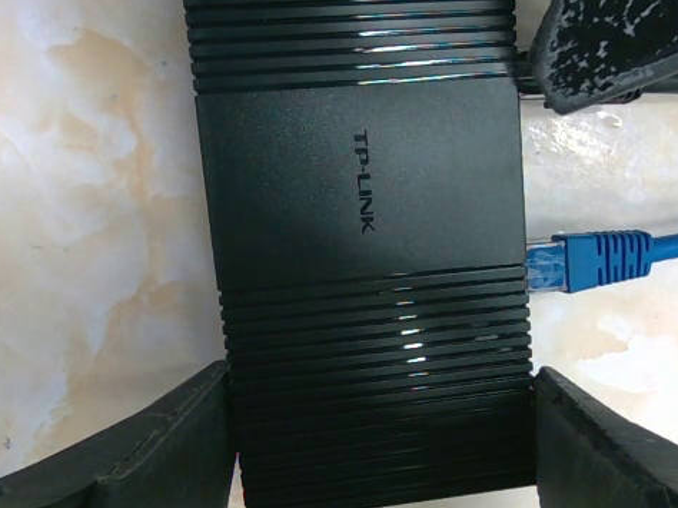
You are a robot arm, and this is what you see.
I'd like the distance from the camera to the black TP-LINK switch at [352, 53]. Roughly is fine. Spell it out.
twelve centimetres
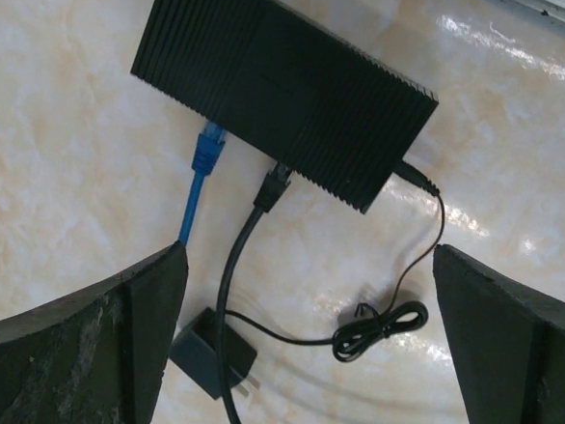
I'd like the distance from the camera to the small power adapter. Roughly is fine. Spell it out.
twenty-six centimetres
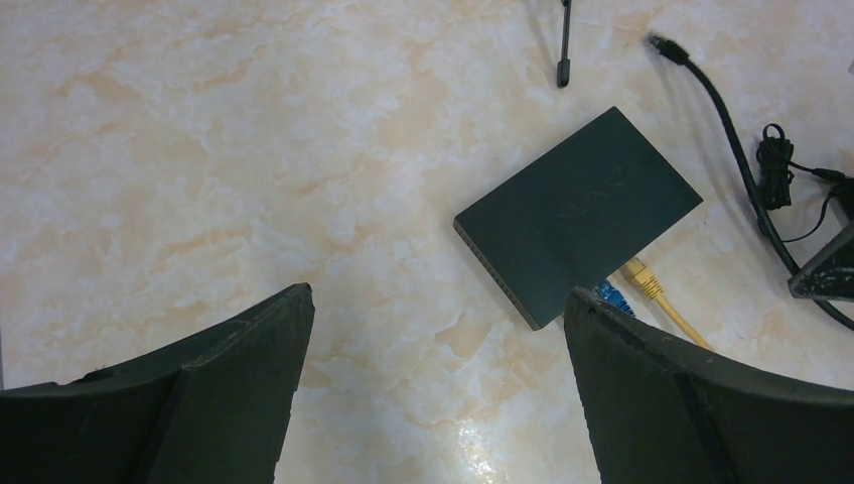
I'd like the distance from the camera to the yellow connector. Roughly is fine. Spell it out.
thirty-one centimetres
